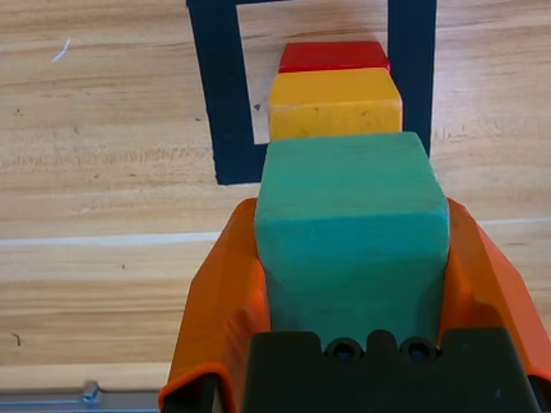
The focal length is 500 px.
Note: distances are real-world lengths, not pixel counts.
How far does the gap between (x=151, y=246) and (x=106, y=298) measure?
0.156ft

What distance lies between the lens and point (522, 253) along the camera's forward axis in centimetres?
25.1

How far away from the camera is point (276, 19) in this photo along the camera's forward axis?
20.7 cm

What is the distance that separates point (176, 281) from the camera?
281 millimetres

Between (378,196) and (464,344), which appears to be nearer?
(464,344)

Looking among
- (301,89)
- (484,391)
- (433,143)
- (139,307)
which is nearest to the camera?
(484,391)

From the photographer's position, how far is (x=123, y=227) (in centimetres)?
26.6

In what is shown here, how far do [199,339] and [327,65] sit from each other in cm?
11.0

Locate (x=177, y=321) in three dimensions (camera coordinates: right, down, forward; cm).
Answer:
(-5.5, 6.6, 29.6)

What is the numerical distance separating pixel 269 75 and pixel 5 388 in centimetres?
26.9

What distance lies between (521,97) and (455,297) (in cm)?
14.0

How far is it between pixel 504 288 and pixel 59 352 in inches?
11.29

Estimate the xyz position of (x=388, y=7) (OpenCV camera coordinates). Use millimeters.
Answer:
(46, -82, 199)

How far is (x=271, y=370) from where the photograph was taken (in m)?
0.08

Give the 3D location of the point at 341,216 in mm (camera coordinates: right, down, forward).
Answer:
(15, 2, 111)

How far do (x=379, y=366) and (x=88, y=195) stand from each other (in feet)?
0.70

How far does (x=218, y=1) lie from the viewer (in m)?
0.21

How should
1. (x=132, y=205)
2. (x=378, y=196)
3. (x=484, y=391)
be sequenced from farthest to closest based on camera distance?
(x=132, y=205) → (x=378, y=196) → (x=484, y=391)

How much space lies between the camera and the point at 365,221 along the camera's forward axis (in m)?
0.11

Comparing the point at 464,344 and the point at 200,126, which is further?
the point at 200,126

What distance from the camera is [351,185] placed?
0.12 meters

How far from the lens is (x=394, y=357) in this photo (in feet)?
0.27
